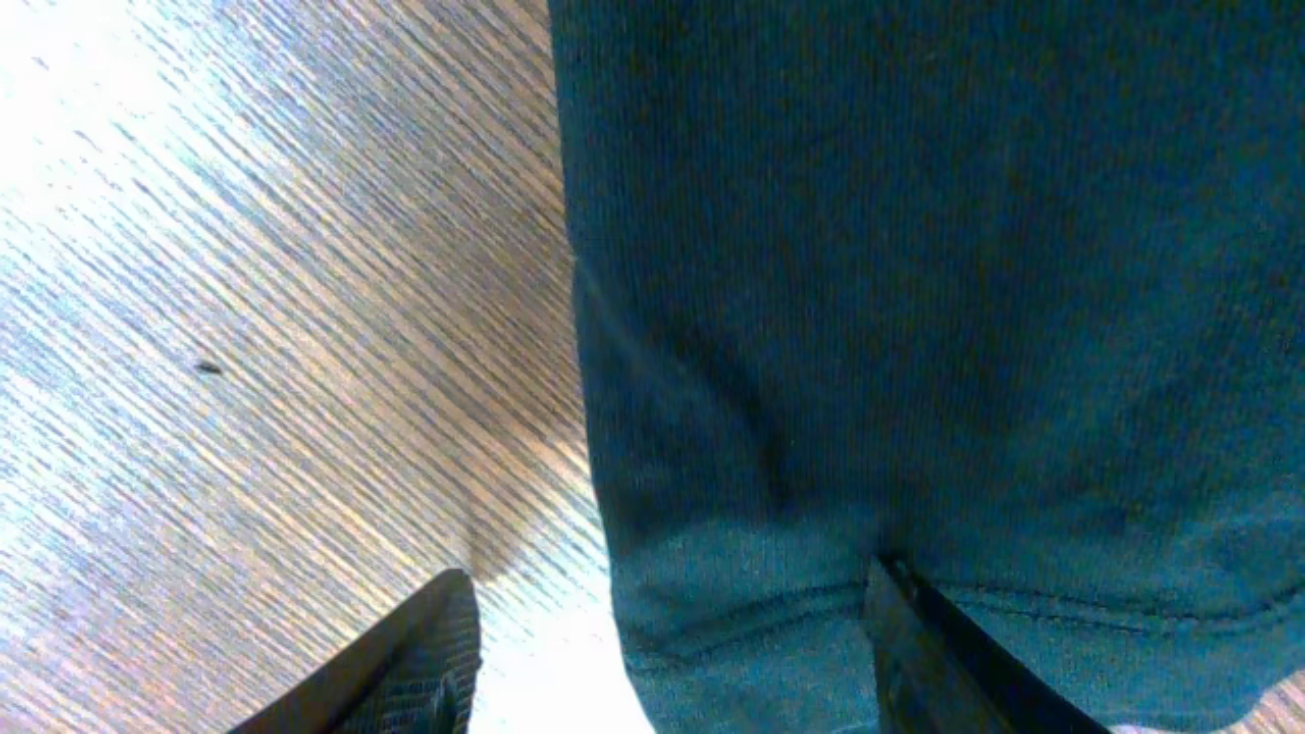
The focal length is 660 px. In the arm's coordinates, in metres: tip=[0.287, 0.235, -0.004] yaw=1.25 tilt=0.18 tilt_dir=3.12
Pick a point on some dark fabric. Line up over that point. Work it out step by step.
Dark fabric: at (934, 217)
Spot straight below the gripper: (646, 596)
Error right in the image ≈ 0.035 m
Error up in the image ≈ 0.055 m
Image right, in the arm's axes = (cos(yaw), sin(yaw)) = (cos(1.25), sin(1.25)) = (0.315, 0.949)
Image up, in the arm's axes = (-sin(yaw), cos(yaw)) = (-0.949, 0.315)
Move = error right × image right + error up × image up = 0.035 × (0.315, 0.949) + 0.055 × (-0.949, 0.315) = (-0.041, 0.051) m
Target = tip + move = (0.287, 0.235) + (-0.041, 0.051) = (0.246, 0.286) m
Distance to move = √((-0.041)² + 0.051²) = 0.065 m
Lined up to begin with (within 0.02 m)? 0.065 ≥ 0.02, so no
